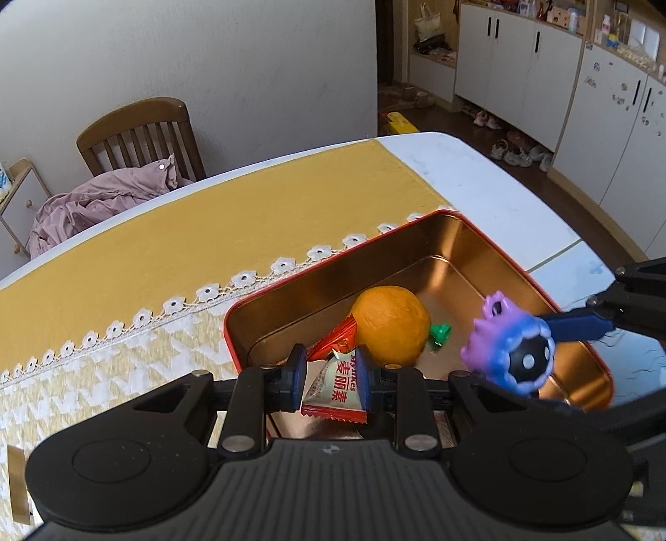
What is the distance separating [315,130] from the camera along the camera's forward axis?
3.524 feet

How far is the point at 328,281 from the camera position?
0.681 ft

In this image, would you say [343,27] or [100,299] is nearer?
[100,299]

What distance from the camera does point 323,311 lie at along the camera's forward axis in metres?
0.228

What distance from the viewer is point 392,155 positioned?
37.8 cm

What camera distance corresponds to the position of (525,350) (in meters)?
0.122

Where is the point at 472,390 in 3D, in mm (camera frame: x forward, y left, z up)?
(85, -44, -34)

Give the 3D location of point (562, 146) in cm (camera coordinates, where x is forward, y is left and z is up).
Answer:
(135.2, -138.2, 78.8)

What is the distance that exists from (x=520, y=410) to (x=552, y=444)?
0.020 m

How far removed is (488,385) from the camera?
0.088 metres

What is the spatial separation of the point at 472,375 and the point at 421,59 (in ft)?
9.432

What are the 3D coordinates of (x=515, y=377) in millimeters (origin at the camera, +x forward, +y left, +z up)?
(121, -86, -46)

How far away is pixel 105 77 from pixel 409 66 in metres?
2.550

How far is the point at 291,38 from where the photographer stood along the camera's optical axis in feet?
2.553

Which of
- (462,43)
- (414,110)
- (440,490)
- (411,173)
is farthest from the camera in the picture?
(414,110)

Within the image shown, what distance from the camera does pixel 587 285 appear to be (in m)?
0.238

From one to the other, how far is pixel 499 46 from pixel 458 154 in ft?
6.179

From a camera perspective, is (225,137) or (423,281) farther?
(225,137)

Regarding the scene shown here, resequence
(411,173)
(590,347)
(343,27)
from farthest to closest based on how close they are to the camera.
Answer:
(343,27) > (411,173) > (590,347)

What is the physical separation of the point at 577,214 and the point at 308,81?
1.570m

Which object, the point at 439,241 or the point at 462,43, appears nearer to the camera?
the point at 439,241

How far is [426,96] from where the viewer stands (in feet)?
7.072

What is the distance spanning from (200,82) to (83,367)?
0.907 metres
